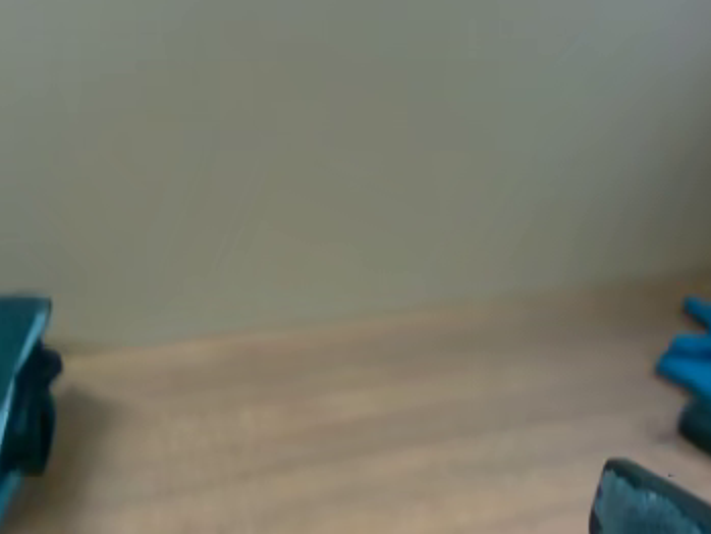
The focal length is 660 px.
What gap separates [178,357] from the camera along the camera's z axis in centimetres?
67.1

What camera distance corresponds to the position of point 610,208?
2.770 ft

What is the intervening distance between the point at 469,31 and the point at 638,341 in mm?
383

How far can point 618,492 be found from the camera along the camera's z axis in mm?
94

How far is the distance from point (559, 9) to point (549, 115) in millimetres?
111

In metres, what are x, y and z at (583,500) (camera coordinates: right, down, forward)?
(0.173, 0.179, 0.531)

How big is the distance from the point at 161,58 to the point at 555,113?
429 millimetres

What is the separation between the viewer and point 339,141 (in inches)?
26.38

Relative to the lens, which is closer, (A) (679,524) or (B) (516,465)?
(A) (679,524)

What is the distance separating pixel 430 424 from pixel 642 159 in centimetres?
44.5

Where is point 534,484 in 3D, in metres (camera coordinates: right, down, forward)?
(0.139, 0.171, 0.543)

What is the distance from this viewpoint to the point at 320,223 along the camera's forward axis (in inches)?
27.68

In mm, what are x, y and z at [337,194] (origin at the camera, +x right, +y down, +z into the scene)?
(-21, -76, 695)

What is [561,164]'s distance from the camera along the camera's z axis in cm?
78.5

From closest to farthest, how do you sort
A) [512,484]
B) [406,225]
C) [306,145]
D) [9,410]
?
[9,410], [512,484], [306,145], [406,225]

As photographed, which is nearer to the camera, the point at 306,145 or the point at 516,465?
the point at 516,465

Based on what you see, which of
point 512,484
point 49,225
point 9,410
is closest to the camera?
point 9,410

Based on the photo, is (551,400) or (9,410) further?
(551,400)

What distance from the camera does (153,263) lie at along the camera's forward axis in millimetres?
653

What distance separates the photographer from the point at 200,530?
1.531 ft

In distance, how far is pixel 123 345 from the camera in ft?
2.228

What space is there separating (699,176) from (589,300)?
0.210m

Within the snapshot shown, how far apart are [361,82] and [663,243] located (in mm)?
491
